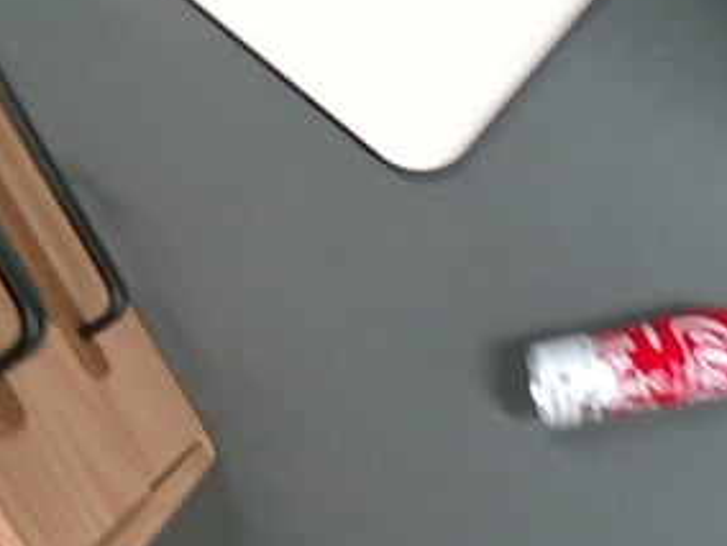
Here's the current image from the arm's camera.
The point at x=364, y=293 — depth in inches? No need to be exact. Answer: Roughly 25in
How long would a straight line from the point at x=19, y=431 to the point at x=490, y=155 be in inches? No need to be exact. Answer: Roughly 14in
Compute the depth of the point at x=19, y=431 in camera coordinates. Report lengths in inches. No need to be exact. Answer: Roughly 15in
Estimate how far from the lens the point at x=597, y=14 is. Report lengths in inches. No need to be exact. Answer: Roughly 24in
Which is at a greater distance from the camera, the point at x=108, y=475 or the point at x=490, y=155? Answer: The point at x=490, y=155
